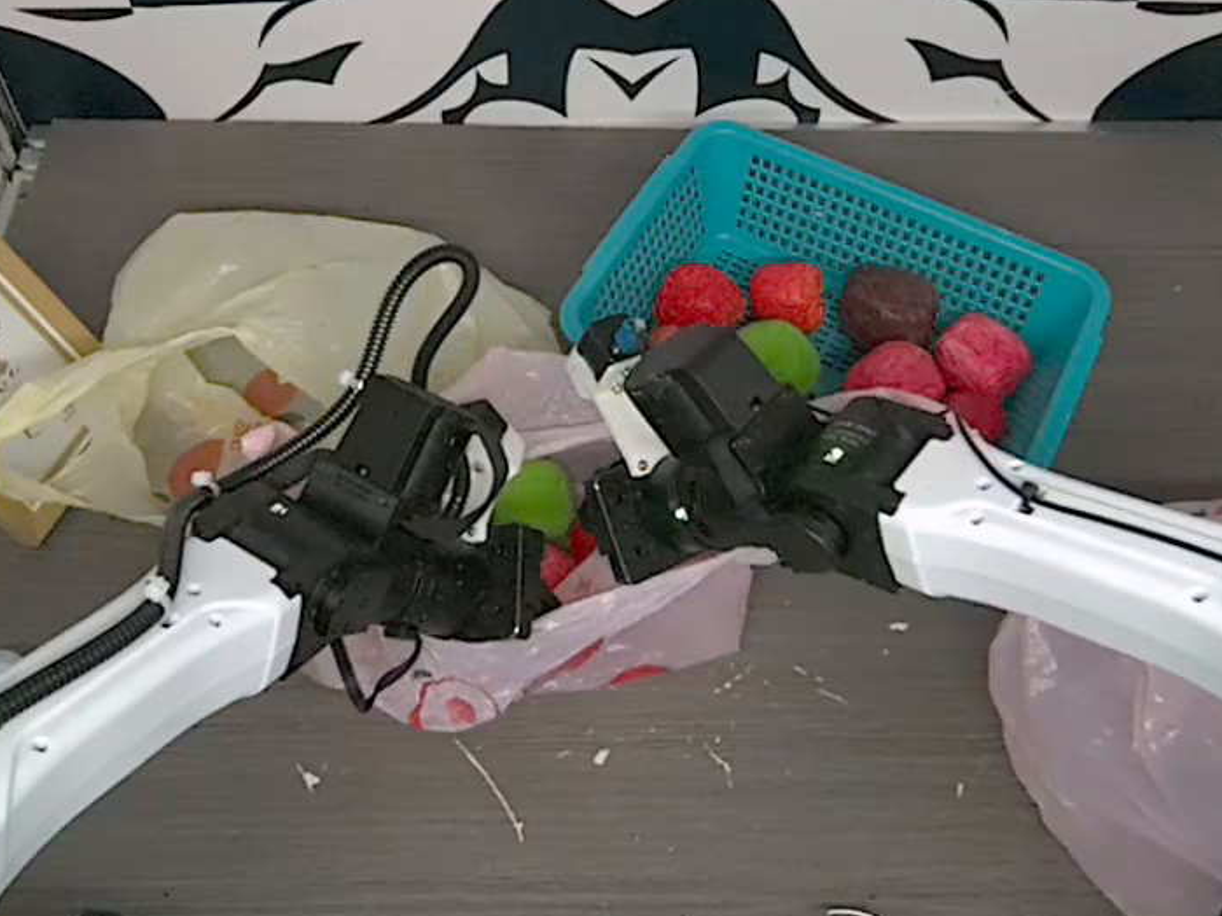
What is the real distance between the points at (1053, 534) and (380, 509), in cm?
31.5
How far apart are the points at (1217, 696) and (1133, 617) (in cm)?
4.3
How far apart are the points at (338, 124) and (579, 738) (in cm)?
62.0
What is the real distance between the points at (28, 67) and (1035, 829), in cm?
103.0
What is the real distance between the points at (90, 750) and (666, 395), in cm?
30.8
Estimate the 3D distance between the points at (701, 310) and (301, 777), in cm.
44.0
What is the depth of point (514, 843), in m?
0.841
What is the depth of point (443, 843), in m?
0.844
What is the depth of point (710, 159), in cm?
108.7
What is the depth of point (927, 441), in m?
0.605
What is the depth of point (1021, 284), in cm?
102.9
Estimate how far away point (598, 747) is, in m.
0.876
